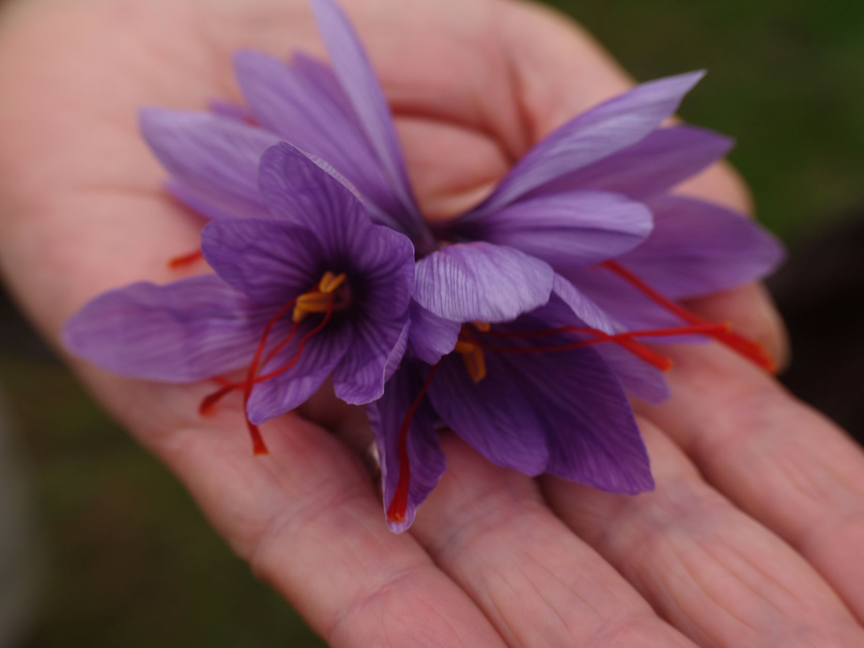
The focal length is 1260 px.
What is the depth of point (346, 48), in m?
0.178
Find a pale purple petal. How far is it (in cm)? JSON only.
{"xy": [592, 137], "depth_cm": 16.6}
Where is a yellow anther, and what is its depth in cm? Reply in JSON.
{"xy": [318, 296], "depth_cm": 16.5}
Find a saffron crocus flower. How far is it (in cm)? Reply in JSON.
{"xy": [270, 302], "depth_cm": 16.8}
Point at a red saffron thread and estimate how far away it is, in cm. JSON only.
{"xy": [695, 320], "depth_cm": 17.9}
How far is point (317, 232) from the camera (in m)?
0.161
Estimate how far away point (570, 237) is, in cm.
16.2
